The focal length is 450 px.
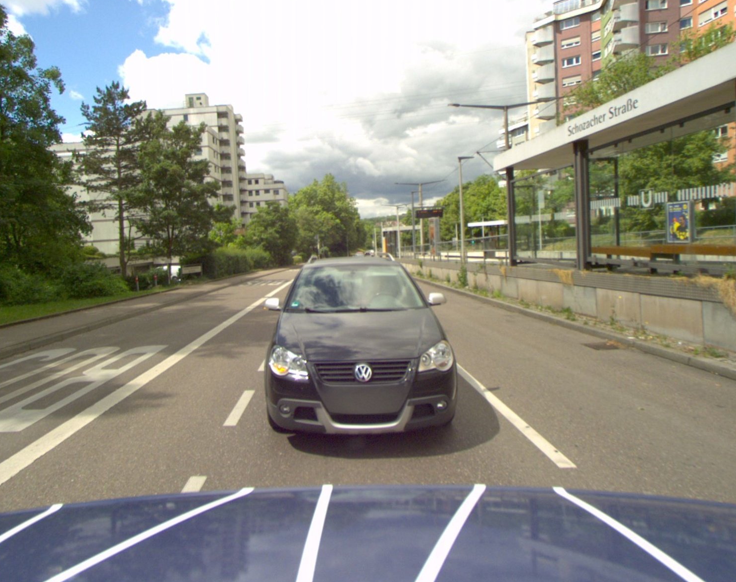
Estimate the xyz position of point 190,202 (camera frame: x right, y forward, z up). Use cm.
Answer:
(-991, 2384, 490)

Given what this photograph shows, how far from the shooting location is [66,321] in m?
11.3

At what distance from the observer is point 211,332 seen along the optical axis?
987 centimetres

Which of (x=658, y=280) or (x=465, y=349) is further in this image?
(x=658, y=280)

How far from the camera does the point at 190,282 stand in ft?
81.5

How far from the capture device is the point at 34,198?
1981 centimetres

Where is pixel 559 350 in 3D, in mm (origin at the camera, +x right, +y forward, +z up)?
(3020, 7642, -925)

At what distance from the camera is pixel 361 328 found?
13.7 ft

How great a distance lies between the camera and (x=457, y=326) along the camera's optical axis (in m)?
9.94

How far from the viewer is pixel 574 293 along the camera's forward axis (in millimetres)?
9502

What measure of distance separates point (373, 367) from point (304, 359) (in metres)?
0.56

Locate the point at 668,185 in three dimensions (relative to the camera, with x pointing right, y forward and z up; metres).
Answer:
(20.26, 32.42, 7.31)

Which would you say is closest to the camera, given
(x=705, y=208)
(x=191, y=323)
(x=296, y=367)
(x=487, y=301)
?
(x=296, y=367)

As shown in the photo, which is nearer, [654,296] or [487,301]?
[654,296]

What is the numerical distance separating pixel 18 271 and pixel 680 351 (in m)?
21.6

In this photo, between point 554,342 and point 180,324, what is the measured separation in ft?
27.6

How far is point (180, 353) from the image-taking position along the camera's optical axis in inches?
309

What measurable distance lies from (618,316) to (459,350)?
2861mm

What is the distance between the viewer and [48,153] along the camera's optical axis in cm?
1914

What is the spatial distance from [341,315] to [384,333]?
1606 mm

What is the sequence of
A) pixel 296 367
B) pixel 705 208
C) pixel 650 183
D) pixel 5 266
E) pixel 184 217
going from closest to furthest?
pixel 296 367 → pixel 705 208 → pixel 5 266 → pixel 184 217 → pixel 650 183

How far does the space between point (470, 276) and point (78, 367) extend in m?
12.8

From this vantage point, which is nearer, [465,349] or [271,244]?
[465,349]
